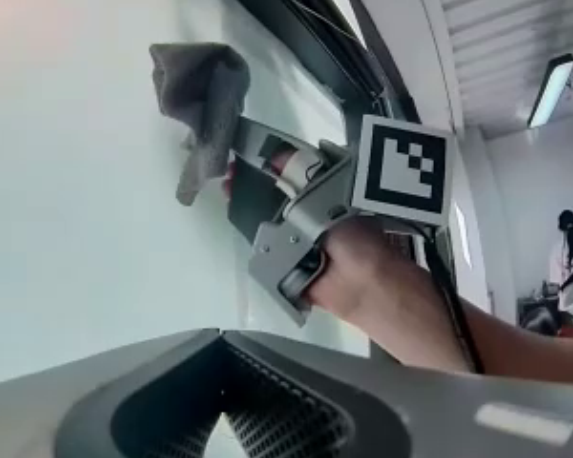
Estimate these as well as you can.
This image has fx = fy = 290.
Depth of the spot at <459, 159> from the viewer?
About 2834 mm.

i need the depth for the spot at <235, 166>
Roughly 230 mm from the viewpoint.

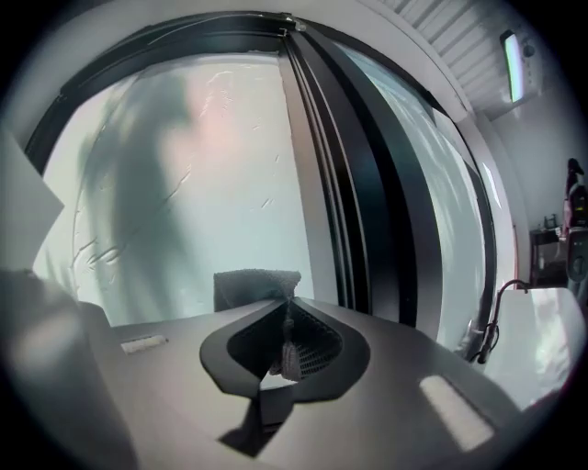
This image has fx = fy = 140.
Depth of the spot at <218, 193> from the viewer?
About 149 mm.

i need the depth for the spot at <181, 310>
Roughly 122 mm from the viewpoint.

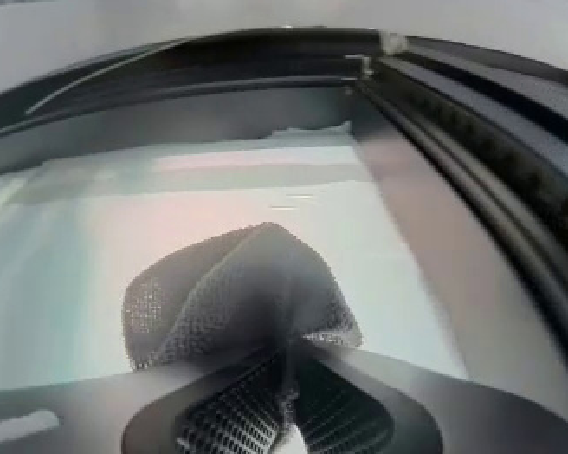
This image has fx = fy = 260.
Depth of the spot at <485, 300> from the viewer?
About 97 mm.

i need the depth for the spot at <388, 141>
Roughly 190 mm from the viewpoint.

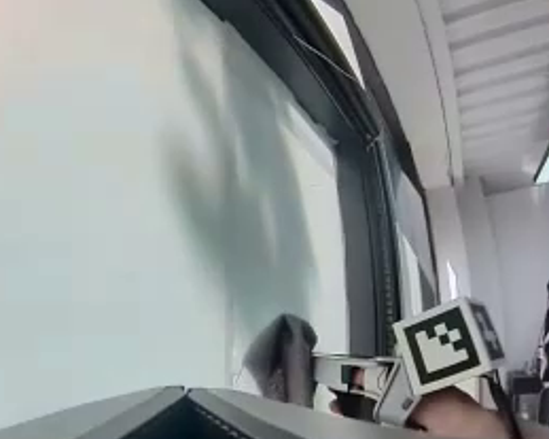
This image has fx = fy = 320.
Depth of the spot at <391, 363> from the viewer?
About 295 mm.

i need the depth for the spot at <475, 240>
Roughly 2953 mm from the viewpoint.

